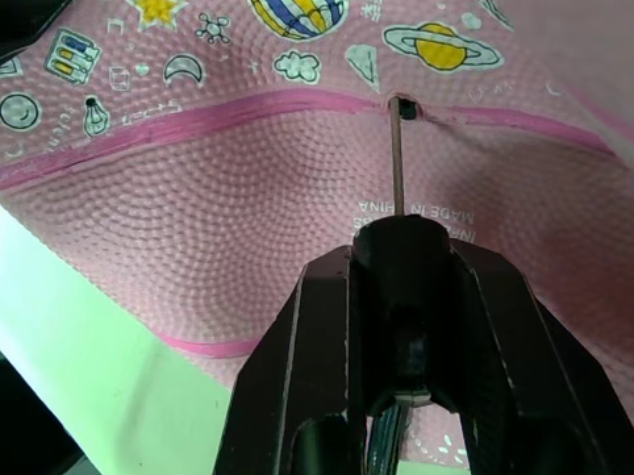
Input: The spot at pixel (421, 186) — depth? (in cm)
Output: Roughly 11.9 cm.
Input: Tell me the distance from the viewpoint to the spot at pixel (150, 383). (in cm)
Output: Roughly 25.6 cm.
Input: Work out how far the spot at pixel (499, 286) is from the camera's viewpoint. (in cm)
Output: Roughly 7.3 cm.
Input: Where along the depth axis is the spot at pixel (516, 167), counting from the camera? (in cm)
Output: Roughly 10.5 cm.
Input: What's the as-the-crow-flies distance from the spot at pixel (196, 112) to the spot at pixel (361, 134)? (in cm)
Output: Roughly 3.7 cm.
